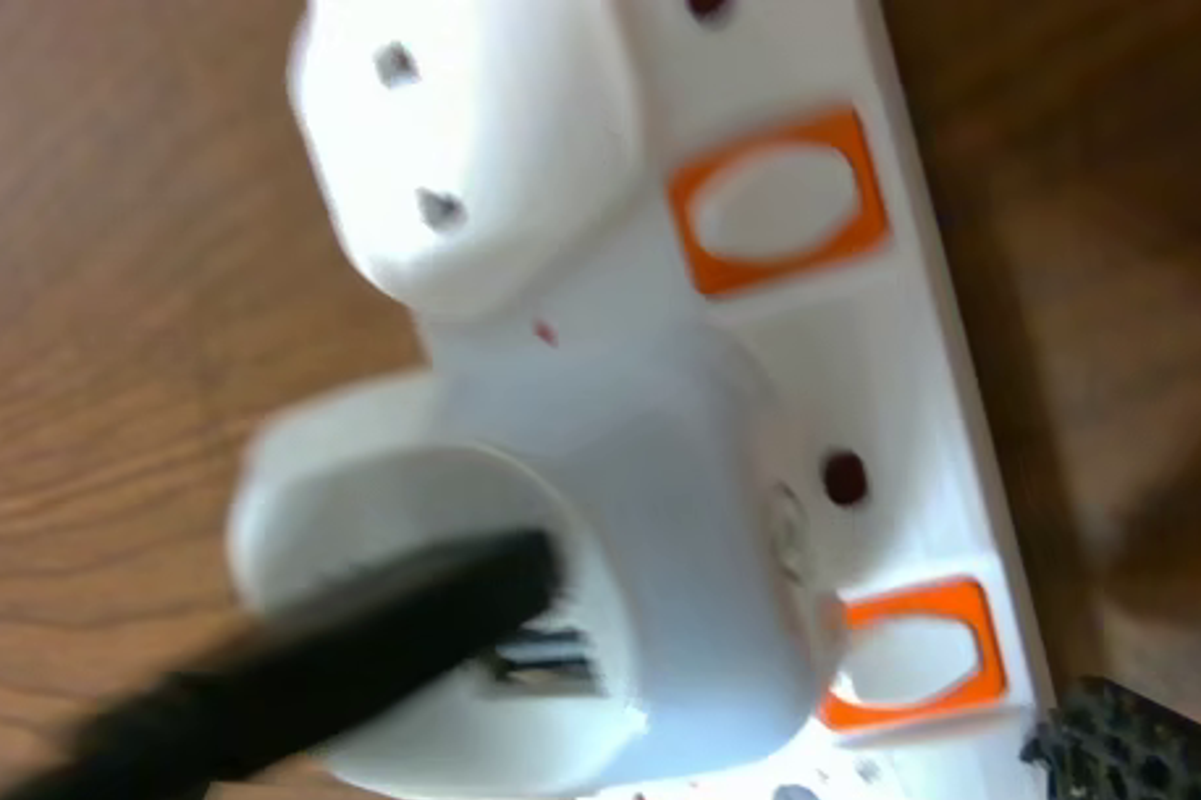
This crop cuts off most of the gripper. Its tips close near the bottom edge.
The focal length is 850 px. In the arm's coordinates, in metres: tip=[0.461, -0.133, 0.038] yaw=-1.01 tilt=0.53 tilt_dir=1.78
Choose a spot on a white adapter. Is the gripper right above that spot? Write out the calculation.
White adapter: pixel (680, 578)
Going straight down, the gripper lands at: (590, 780)
Offset right in the picture ≈ 0.013 m
Offset up in the picture ≈ 0.030 m
Picture right, in the arm's axes = (cos(yaw), sin(yaw)) = (cos(-1.01), sin(-1.01)) = (0.532, -0.847)
Picture up, in the arm's axes = (-sin(yaw), cos(yaw)) = (0.847, 0.532)
Move = offset right × picture right + offset up × picture up = 0.013 × (0.532, -0.847) + 0.030 × (0.847, 0.532) = (0.032, 0.005) m
Target = tip + move = (0.461, -0.133) + (0.032, 0.005) = (0.493, -0.128) m
Length of the move = √(0.032² + 0.005²) = 0.032 m
Lined up (within 0.02 m)? 0.032 ≥ 0.02, so no
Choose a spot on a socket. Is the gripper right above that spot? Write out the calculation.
Socket: pixel (913, 342)
Going straight down, the gripper lands at: (590, 780)
Offset right in the picture ≈ 0.025 m
Offset up in the picture ≈ 0.047 m
Picture right, in the arm's axes = (cos(yaw), sin(yaw)) = (cos(-1.01), sin(-1.01)) = (0.532, -0.847)
Picture up, in the arm's axes = (-sin(yaw), cos(yaw)) = (0.847, 0.532)
Move = offset right × picture right + offset up × picture up = 0.025 × (0.532, -0.847) + 0.047 × (0.847, 0.532) = (0.053, 0.004) m
Target = tip + move = (0.461, -0.133) + (0.053, 0.004) = (0.514, -0.129) m
Length of the move = √(0.053² + 0.004²) = 0.053 m
Lined up (within 0.02 m)? 0.053 ≥ 0.02, so no
